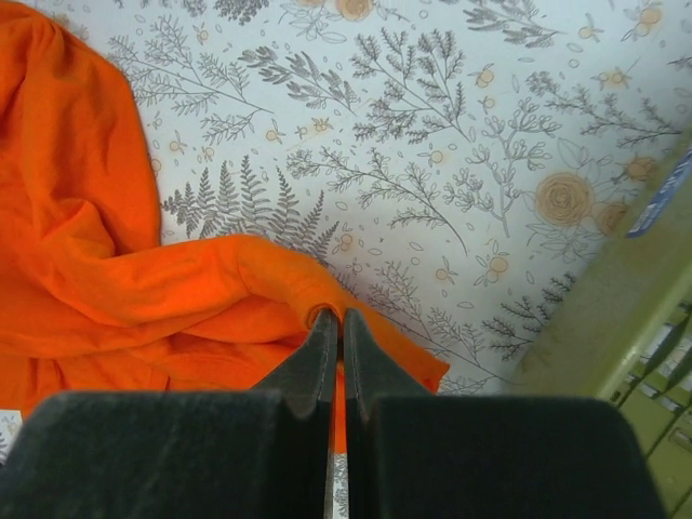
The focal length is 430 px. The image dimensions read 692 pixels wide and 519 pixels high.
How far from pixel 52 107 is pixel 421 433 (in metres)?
0.415

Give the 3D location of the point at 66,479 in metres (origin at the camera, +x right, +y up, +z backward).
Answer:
(-0.020, -0.015, -0.030)

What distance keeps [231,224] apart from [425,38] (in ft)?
0.697

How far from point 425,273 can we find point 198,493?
0.306 metres

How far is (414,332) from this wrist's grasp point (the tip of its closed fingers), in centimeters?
19.1

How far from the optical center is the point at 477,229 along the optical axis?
0.320 metres

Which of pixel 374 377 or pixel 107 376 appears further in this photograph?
pixel 107 376

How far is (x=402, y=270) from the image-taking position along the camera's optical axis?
1.084ft

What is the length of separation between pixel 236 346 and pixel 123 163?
185mm

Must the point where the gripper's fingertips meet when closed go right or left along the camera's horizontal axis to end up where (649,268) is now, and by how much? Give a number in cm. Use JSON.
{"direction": "right", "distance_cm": 12.9}

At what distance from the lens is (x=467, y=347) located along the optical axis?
32.2 centimetres

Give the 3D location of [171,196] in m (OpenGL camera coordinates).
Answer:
(-0.151, 0.059, -0.366)

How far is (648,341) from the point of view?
14.9 centimetres

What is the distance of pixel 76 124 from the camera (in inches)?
13.79

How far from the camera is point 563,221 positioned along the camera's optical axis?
12.13 inches

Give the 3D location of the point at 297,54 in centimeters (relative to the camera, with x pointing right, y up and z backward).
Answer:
(-3.9, 17.0, -34.3)

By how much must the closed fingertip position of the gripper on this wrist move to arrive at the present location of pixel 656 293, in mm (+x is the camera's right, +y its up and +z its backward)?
(113, 9, -2)

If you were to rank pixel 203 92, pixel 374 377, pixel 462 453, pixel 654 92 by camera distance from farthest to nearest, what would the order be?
pixel 203 92 → pixel 654 92 → pixel 374 377 → pixel 462 453

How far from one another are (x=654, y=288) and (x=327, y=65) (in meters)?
0.280

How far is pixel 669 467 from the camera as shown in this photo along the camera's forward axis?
0.915ft

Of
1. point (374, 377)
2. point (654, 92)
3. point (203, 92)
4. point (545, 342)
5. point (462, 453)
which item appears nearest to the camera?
point (462, 453)

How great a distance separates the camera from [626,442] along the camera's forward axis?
0.032 meters

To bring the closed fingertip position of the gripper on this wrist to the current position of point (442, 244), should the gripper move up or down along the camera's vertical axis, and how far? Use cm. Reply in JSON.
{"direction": "up", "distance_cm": 3.4}

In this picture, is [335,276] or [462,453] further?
[335,276]

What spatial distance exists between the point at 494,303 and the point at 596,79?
0.177 m

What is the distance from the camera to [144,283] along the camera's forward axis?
318 mm
